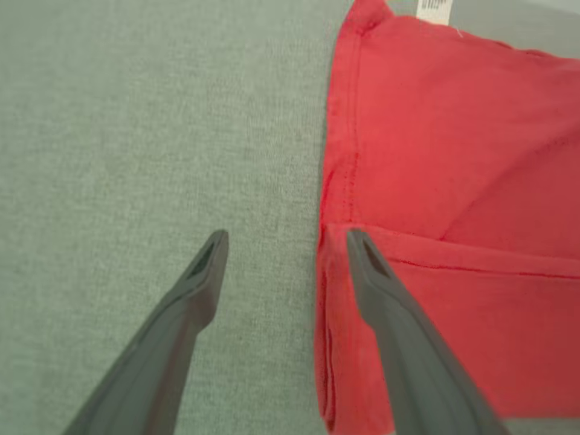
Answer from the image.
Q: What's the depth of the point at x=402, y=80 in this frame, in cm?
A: 19 cm.
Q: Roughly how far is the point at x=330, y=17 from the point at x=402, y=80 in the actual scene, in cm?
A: 8 cm.
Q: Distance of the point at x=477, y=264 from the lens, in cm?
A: 14 cm.
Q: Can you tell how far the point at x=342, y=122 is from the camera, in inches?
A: 7 in.
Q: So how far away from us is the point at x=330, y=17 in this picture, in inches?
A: 9 in.
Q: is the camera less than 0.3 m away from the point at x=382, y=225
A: Yes.
